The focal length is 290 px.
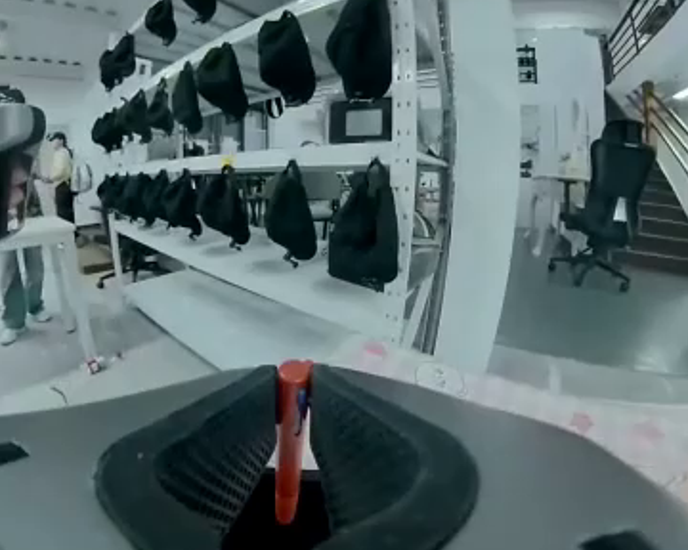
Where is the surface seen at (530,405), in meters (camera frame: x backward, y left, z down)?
(-0.395, -0.278, 0.199)

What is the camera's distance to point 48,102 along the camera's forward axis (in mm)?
2564

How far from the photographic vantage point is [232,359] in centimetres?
128.4

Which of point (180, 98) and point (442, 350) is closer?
point (180, 98)

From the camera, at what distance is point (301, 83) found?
0.62 metres

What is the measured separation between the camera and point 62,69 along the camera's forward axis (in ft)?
8.19

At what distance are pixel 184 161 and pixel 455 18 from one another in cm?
113.6

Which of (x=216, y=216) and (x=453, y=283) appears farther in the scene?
(x=453, y=283)

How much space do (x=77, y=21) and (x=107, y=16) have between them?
377mm

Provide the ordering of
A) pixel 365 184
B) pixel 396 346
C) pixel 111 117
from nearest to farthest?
pixel 396 346 → pixel 365 184 → pixel 111 117

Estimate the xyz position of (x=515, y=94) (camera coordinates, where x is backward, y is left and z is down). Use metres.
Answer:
(-0.764, -0.571, -0.545)

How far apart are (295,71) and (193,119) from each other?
0.53 m

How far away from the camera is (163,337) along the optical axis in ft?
5.17

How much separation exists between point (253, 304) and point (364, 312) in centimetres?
119.7

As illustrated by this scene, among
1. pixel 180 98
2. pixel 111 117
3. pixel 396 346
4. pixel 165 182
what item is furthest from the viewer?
pixel 111 117

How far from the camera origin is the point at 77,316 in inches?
42.93

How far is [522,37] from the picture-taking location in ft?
12.26

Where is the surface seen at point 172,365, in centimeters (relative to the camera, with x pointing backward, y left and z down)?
(-136.4, 88.6, 51.5)

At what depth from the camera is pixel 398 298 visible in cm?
69.8

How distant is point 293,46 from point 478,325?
107.5 centimetres

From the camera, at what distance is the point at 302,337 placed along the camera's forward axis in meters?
1.52

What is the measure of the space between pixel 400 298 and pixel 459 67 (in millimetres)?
774

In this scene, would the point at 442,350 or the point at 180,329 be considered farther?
the point at 180,329
